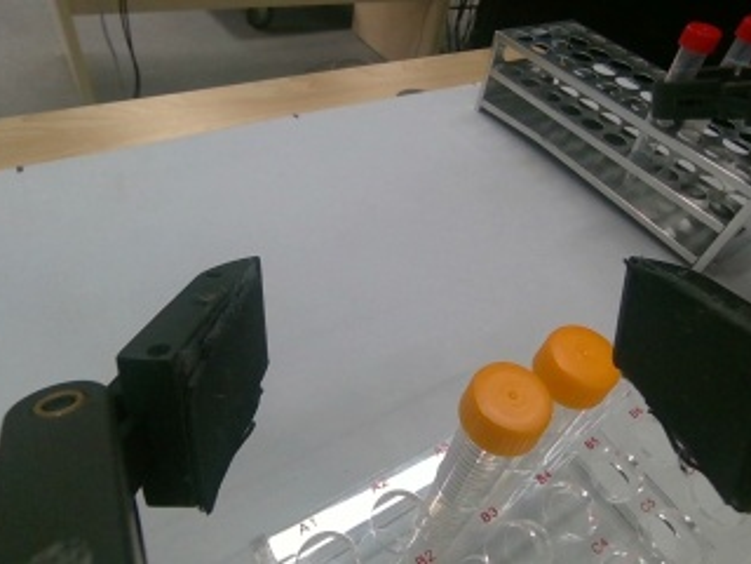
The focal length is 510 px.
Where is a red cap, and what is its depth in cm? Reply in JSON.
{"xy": [702, 36], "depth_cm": 30.7}
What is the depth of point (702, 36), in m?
0.307
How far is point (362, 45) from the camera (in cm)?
222.0
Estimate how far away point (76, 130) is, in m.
0.400
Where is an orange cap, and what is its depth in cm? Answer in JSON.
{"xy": [505, 405], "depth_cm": 12.1}
